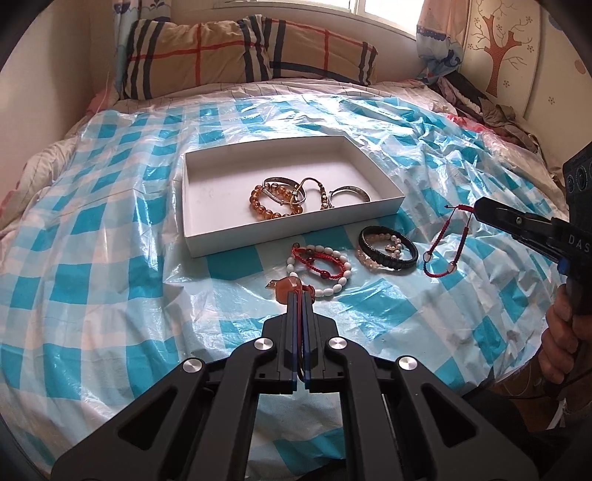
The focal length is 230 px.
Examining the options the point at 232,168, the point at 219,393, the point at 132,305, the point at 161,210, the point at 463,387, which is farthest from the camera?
the point at 232,168

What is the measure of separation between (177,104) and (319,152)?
597 millimetres

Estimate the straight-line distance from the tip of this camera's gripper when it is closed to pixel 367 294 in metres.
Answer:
0.11

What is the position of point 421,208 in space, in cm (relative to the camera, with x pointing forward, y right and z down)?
(31.1, 19.5, -5.1)

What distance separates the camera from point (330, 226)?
280mm

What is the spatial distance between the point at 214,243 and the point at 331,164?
0.834ft

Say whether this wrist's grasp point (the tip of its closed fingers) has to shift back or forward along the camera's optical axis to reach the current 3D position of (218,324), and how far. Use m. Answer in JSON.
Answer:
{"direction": "forward", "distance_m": 0.033}

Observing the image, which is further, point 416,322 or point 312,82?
point 312,82

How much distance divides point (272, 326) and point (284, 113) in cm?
61.8

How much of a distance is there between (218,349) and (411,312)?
0.17 meters

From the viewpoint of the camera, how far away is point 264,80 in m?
0.78

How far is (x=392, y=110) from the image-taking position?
657 mm

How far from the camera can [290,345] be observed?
0.08m

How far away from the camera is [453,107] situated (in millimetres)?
853

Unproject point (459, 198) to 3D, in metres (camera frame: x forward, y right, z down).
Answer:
(0.343, 0.311, -0.081)

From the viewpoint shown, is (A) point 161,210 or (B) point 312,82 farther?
(B) point 312,82

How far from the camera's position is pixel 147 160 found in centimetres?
36.1

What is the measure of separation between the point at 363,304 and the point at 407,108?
2.572ft

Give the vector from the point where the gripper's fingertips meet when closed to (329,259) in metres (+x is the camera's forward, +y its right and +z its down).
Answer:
(0.115, 0.038, -0.015)

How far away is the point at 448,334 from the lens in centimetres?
16.7

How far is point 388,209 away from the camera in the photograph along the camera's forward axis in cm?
30.3

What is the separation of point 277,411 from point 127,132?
69.4cm

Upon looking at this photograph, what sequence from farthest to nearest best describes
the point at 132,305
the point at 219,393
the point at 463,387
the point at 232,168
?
the point at 232,168
the point at 132,305
the point at 463,387
the point at 219,393

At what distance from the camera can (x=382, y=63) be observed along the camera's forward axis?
916 mm

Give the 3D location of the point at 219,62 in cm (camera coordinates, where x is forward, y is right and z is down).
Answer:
(65.8, -29.7, -70.4)

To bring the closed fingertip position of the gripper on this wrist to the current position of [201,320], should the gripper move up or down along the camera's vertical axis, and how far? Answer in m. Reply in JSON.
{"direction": "down", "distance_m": 0.028}

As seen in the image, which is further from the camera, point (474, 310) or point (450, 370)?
point (474, 310)
